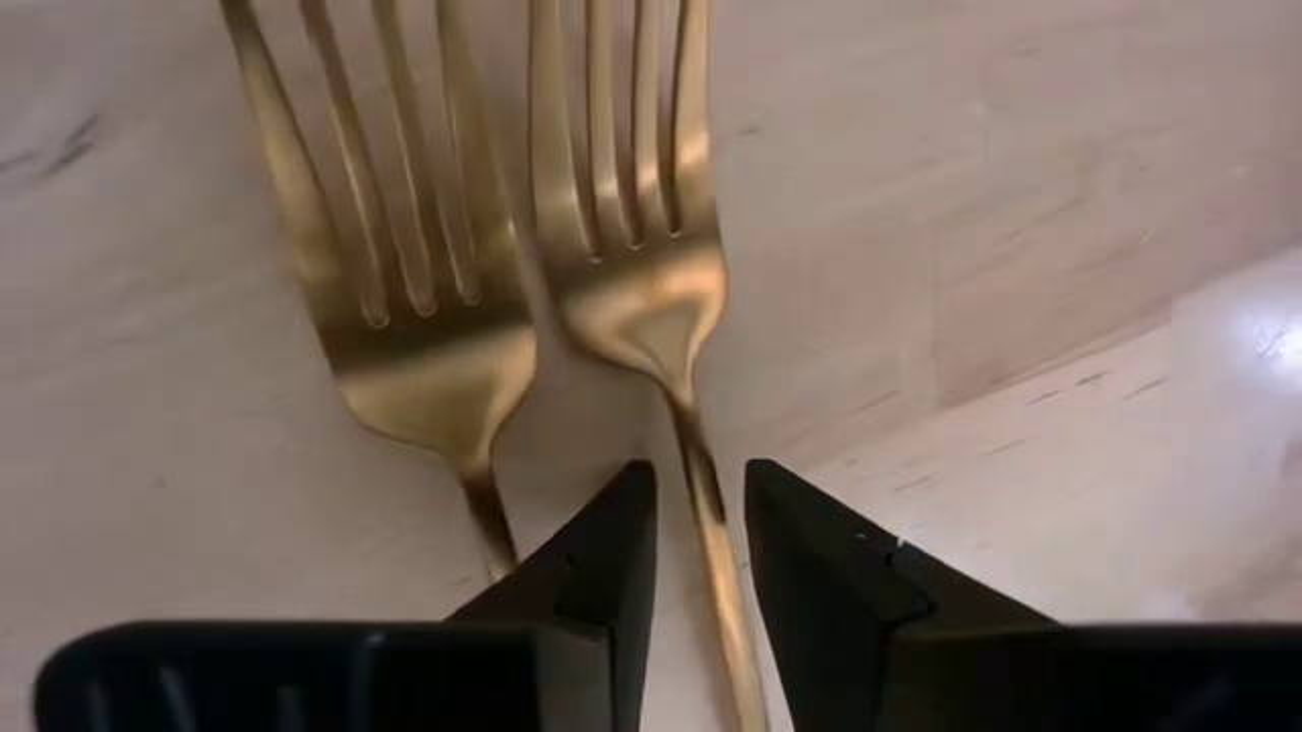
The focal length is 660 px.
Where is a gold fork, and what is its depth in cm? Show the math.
Location: (418, 312)
Endpoints: (308, 304), (515, 246)
Size in the image = √((515 − 308)² + (304 − 246)²) = 215 px
Physical size ≈ 2.5 cm
Distance from the camera = focal length × physical size ÷ size in the image = 660 × 2.5 ÷ 215 = 7.7 cm
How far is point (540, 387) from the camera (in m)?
0.09
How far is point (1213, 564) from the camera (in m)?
0.22
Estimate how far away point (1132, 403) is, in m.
0.17
